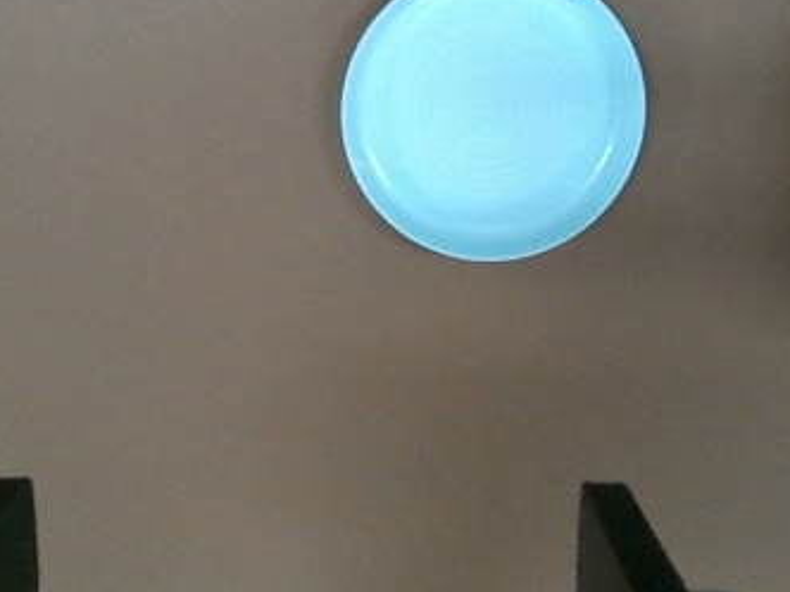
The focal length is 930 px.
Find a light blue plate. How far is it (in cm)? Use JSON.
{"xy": [496, 93], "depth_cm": 57.6}
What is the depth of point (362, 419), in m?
0.626
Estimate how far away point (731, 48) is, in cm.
57.6
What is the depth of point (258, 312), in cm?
61.2
